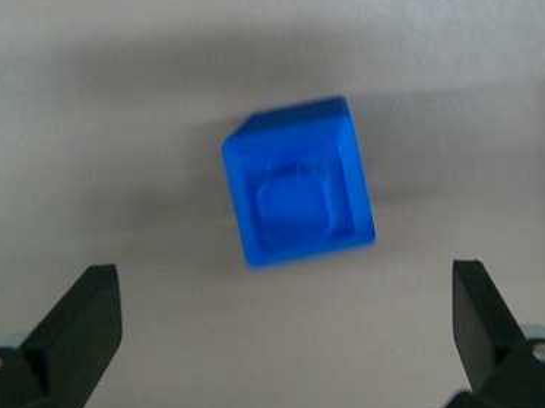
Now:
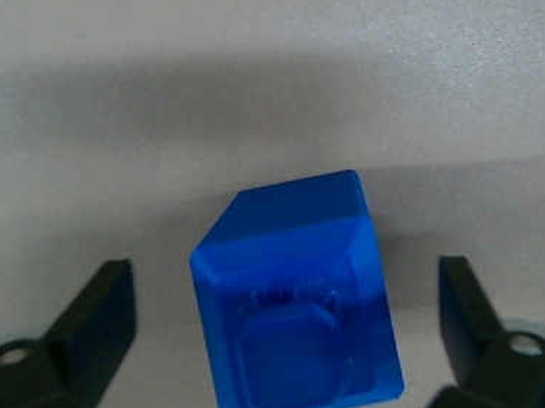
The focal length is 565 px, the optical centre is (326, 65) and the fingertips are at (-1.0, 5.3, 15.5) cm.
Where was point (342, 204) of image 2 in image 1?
[331, 113]
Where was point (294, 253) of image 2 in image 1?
[295, 143]
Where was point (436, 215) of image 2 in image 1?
[407, 130]
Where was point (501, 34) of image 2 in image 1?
out of view
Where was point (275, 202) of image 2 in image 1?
[280, 117]
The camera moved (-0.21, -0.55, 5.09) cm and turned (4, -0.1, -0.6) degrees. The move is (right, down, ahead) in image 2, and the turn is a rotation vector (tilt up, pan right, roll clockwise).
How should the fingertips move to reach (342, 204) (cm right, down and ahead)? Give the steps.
Match in image 1: (331, 113)
Lens distortion: small
Corrected for the turn = (331, 113) rotated by (-4, 0.1, 0.6) degrees = (331, 153)
Disparity in y = 153 - 204 = -51 px
Pixels from centre = 153 - 65 = 88 px
Depth = (focal length × move down - pixels from centre × move ahead) / disparity = (565 × (-0.55) - 88 × 5.09) / (-51) = (-310.75 - 447.92) / (-51) = -758.67 / (-51) = 14.9 cm
Right of the camera = (x - centre x) × depth / focal length = (342 - 326) × 14.9 / 565 = 0.4 cm
Down from the camera = (y - centre y) × depth / focal length = (204 - 65) × 14.9 / 565 = 3.7 cm
From the fingertips = (right, down, depth) - fingertips = (0.4, 3.7, 14.9) - (-1.0, 5.3, 15.5) = (1.4, -1.6, -0.6) cm
Would the fingertips close on that exact spot? maybe
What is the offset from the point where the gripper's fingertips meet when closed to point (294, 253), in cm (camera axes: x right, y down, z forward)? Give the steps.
Match in image 1: (295, 143)
Lens distortion: small
Corrected for the turn = (295, 143) rotated by (-4, 0.1, 0.6) degrees = (295, 183)
Disparity in y = 183 - 253 = -70 px
Pixels from centre = 183 - 65 = 118 px
Depth = (focal length × move down - pixels from centre × move ahead) / disparity = (565 × (-0.55) - 118 × 5.09) / (-70) = (-310.75 - 600.62) / (-70) = -911.37 / (-70) = 13.0 cm
Right of the camera = (x - centre x) × depth / focal length = (294 - 326) × 13.0 / 565 = -0.7 cm
Down from the camera = (y - centre y) × depth / focal length = (253 - 65) × 13.0 / 565 = 4.3 cm
From the fingertips = (right, down, depth) - fingertips = (-0.7, 4.3, 13.0) - (-1.0, 5.3, 15.5) = (0.3, -1.0, -2.5) cm
Would the fingertips close on that exact spot? maybe
